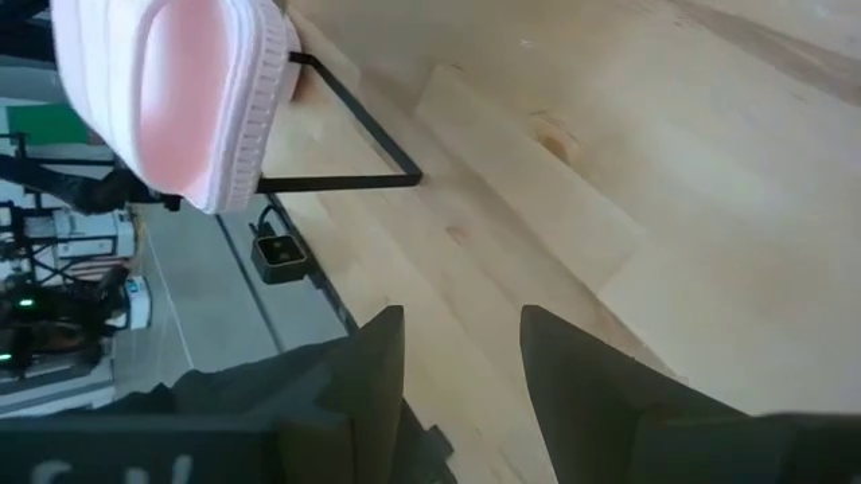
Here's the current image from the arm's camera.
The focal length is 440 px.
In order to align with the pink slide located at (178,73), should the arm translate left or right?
It's left for the pink slide located at (178,73).

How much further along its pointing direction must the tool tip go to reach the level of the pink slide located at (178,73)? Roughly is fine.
About 7 centimetres, forward only.

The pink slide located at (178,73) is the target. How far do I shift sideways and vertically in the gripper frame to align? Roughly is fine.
Move the gripper 10 centimetres left and 6 centimetres up.

